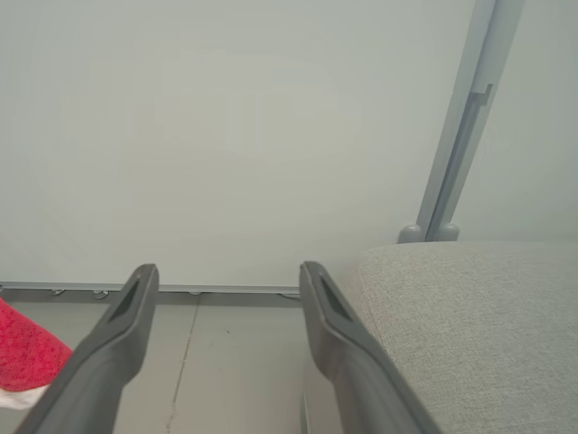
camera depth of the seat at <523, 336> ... 12 in
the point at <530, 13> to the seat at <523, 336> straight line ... 20 in
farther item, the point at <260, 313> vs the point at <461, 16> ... the point at <260, 313>
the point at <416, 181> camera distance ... 27 in
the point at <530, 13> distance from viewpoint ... 23 in
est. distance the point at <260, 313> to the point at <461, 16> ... 25 in
